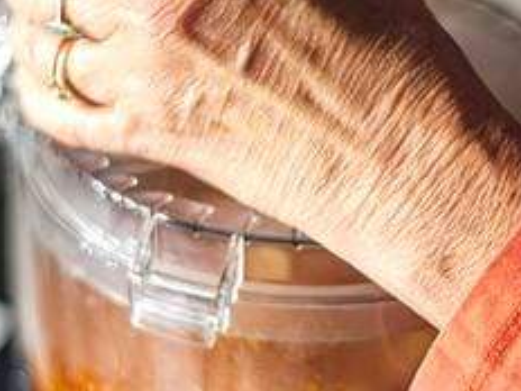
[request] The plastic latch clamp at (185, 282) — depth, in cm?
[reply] about 85.3 cm
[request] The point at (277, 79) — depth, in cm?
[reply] about 81.1 cm
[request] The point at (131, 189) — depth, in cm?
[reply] about 87.7 cm
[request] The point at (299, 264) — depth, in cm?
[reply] about 86.1 cm
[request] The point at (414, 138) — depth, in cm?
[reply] about 81.1 cm
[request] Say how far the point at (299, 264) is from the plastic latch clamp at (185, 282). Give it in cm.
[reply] about 3.6 cm
